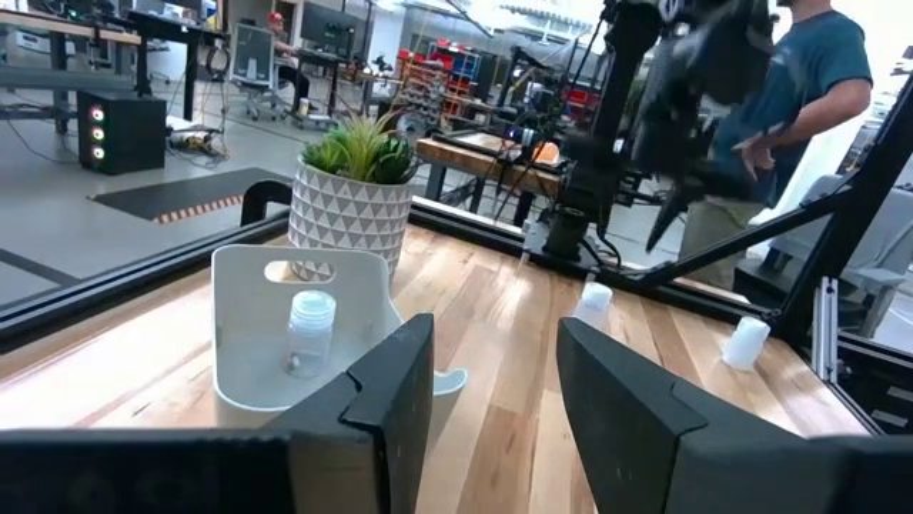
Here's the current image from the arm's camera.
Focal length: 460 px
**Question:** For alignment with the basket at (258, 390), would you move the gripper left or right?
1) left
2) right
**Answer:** 1

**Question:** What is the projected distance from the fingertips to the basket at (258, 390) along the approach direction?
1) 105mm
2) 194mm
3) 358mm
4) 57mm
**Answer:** 2

